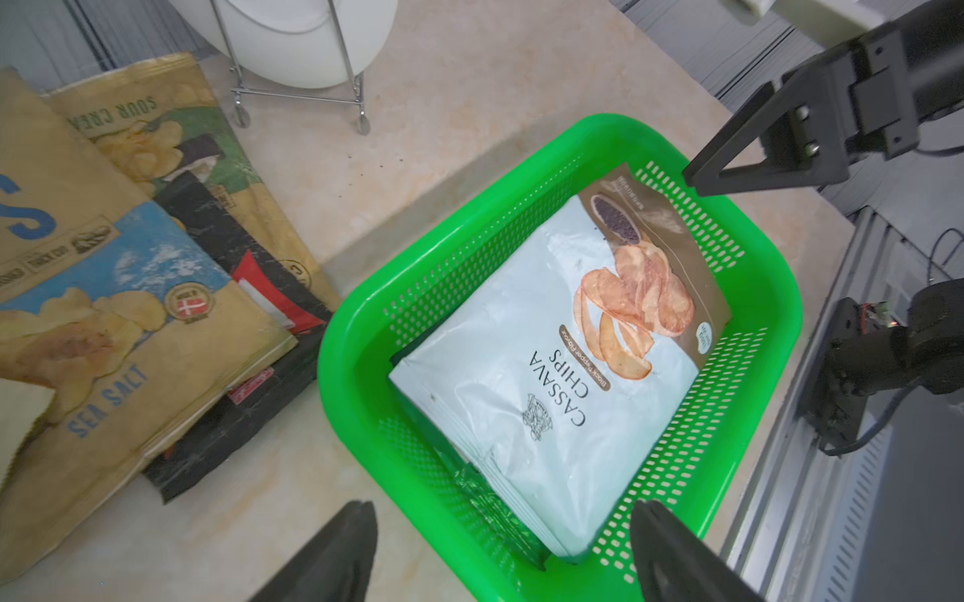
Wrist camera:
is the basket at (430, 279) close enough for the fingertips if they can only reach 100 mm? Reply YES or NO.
NO
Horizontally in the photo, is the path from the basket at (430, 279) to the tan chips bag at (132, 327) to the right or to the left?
left
